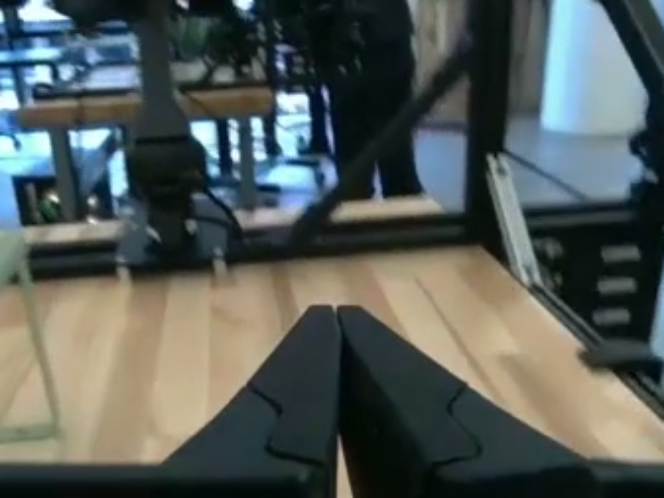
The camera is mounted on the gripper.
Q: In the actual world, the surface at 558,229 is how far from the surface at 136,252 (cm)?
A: 50.4 centimetres
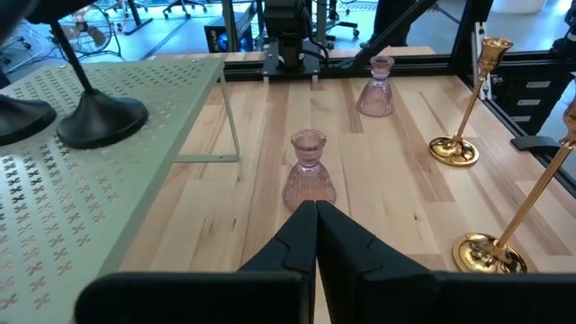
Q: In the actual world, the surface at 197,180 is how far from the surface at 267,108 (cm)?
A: 22.0 centimetres
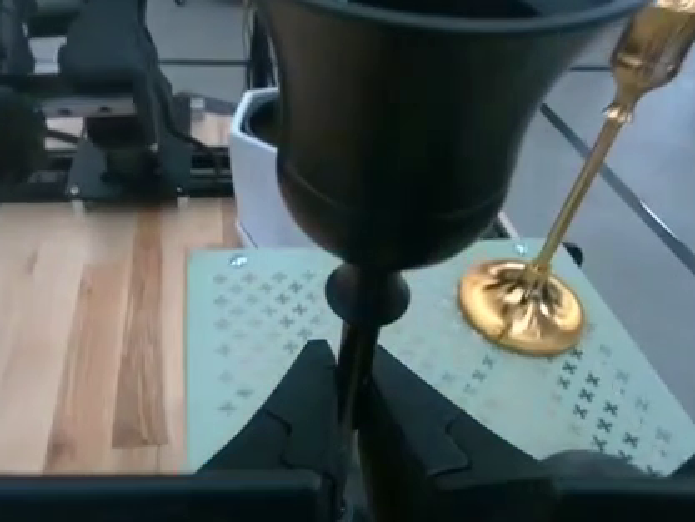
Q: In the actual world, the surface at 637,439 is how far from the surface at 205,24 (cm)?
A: 361.5 centimetres
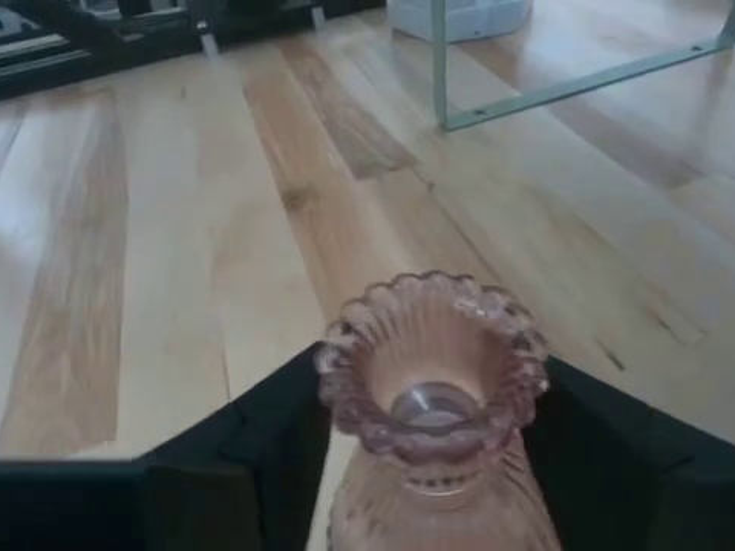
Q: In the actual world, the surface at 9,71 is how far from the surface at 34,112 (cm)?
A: 6.5 centimetres
